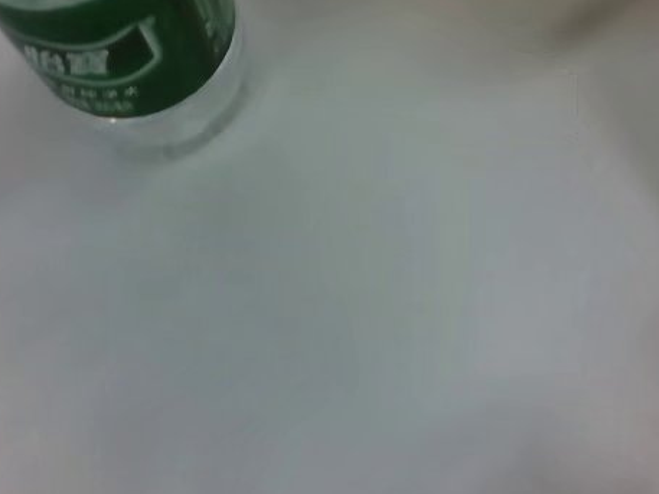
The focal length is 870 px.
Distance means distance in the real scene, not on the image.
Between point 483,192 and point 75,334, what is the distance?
125 mm

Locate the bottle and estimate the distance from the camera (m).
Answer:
(116, 19), 0.202 m

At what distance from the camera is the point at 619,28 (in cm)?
26.7

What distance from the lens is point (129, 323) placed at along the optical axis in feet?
0.826

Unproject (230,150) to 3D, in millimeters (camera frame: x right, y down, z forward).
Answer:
(-30, -30, 267)

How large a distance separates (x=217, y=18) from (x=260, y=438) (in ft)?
0.373

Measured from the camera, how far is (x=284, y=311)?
0.248 meters

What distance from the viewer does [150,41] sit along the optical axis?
0.702 ft

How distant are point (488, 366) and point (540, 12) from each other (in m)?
0.112

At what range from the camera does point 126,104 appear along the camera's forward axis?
234mm

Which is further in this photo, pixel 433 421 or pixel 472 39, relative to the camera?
pixel 472 39

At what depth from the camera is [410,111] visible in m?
0.265

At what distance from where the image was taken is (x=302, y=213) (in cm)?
25.7

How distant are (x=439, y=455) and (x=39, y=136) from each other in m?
0.157

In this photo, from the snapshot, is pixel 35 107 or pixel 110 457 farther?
pixel 35 107

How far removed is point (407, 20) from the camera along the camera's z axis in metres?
0.275

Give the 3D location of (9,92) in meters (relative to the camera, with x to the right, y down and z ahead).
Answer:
(-0.103, -0.050, 0.281)
